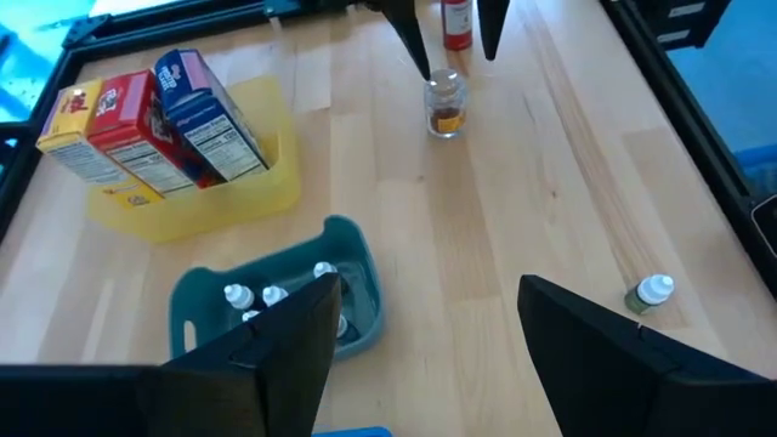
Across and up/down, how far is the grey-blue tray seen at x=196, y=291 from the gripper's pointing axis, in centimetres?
left 16.6, down 10.2
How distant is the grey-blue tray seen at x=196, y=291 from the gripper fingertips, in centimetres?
26.1
